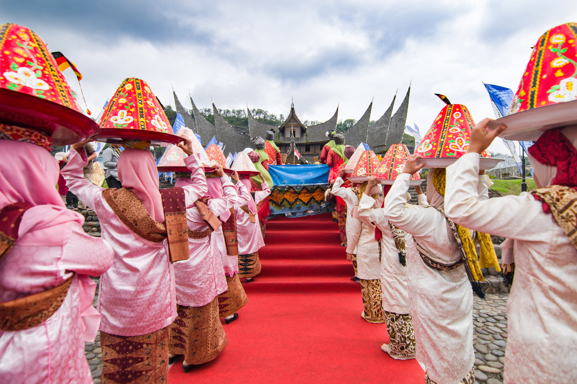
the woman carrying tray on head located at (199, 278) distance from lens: 7.7 ft
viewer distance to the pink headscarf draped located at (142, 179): 5.8 ft
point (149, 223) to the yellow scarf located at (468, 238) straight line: 5.6 ft
